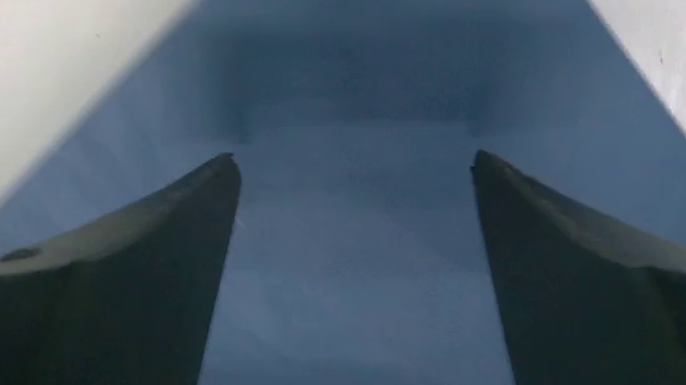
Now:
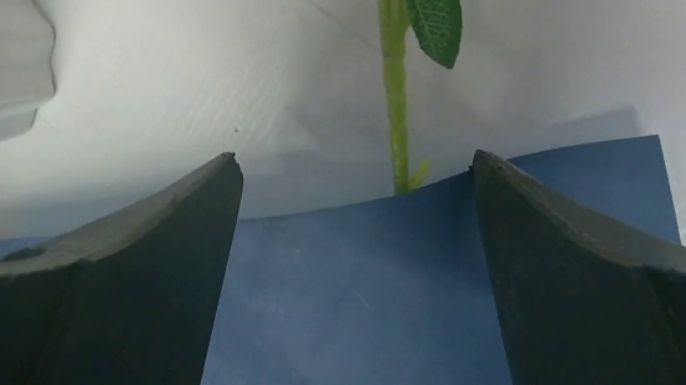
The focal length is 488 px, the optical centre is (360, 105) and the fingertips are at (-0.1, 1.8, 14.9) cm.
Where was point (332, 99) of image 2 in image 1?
out of view
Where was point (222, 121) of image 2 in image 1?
[85, 35]
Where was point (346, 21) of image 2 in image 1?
out of view
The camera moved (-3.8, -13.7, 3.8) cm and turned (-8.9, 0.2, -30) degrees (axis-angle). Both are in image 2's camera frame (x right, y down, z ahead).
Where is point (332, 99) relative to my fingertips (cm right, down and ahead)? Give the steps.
Match in image 1: out of view, so can't triangulate
Depth ≈ 17.2 cm
Right of the camera = (x − centre x) × depth / focal length = (332 − 360) × 17.2 / 488 = -1.0 cm
Down from the camera = (y − centre y) × depth / focal length = (99 − 105) × 17.2 / 488 = -0.2 cm
Offset = (right, down, depth) − fingertips = (-1.0, -0.2, 17.2) − (-0.1, 1.8, 14.9) = (-0.9, -2.0, 2.3) cm
If I closed now, would that point be between the fingertips? no
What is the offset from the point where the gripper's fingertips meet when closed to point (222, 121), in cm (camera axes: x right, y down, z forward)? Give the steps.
Match in image 1: (85, 35)
Lens distortion: small
With the camera's turn undone = (85, 35) rotated by (8.9, -0.2, 30) degrees = (163, -180)
Parallax in y = -180 − 121 = -301 px
Pixels from centre = -180 − 105 = -285 px
Depth = (focal length × move down − pixels from centre × move ahead) / parallax = (488 × (-13.7) − (-285) × 3.8) / (-301) = (-6685.6 − (-1083)) / (-301) = -5602.6 / (-301) = 18.6 cm
Right of the camera = (x − centre x) × depth / focal length = (222 − 360) × 18.6 / 488 = -5.3 cm
Down from the camera = (y − centre y) × depth / focal length = (121 − 105) × 18.6 / 488 = 0.6 cm
Offset = (right, down, depth) − fingertips = (-5.3, 0.6, 18.6) − (-0.1, 1.8, 14.9) = (-5.2, -1.2, 3.7) cm
If I closed now, would that point be between the fingertips? no
